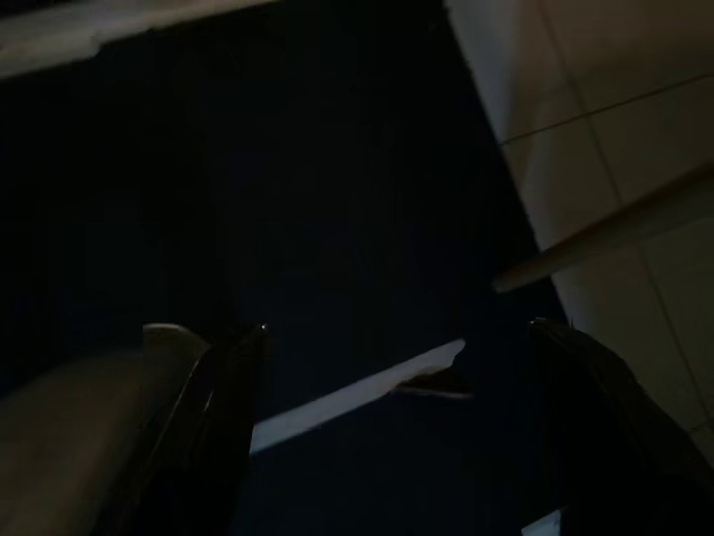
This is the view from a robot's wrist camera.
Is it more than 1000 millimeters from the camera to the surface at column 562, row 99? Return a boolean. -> false
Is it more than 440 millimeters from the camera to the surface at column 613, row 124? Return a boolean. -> true
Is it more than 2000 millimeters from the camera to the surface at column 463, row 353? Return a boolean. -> false
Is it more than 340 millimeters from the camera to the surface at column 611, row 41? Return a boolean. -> true
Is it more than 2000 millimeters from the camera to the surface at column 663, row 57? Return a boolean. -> false
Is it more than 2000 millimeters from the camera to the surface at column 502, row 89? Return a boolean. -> false
